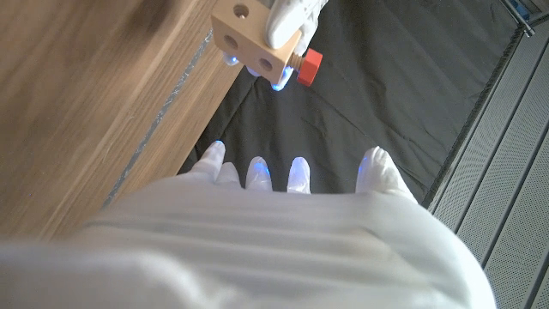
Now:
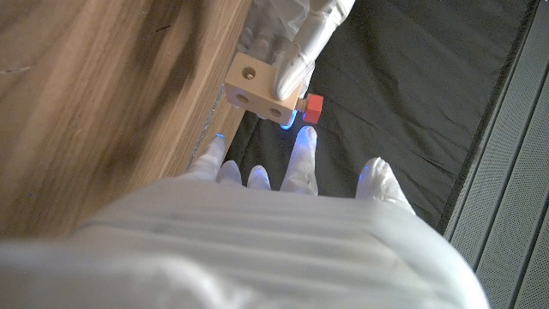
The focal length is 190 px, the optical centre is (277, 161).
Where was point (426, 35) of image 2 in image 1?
[418, 47]
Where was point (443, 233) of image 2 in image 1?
hidden
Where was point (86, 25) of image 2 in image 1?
out of view
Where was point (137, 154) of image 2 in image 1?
[71, 94]
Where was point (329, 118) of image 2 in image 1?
[315, 113]
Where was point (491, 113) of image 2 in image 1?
[467, 134]
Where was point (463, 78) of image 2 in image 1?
[446, 96]
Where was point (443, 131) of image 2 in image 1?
[422, 144]
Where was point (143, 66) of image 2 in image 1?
out of view
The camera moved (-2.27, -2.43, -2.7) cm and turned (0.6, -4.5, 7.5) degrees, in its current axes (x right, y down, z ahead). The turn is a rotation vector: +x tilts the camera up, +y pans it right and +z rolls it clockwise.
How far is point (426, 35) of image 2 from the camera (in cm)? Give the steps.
Match in image 1: (418, 47)
Lens distortion: small, but non-square pixels can throw off triangulation
Depth ~ 67.7 cm
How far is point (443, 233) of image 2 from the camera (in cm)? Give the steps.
Match in image 1: hidden, so can't triangulate
Depth ~ 67.4 cm
